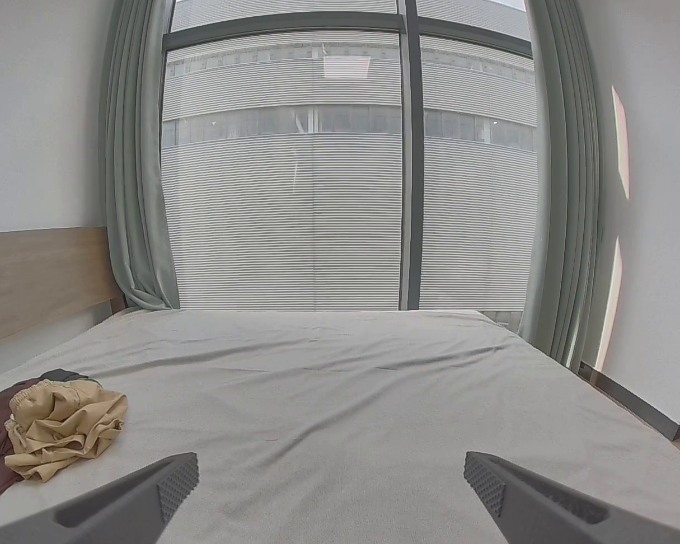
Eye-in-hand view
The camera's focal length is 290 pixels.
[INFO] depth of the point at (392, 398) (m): 0.65
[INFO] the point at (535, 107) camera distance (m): 1.41
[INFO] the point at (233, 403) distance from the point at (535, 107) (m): 2.05
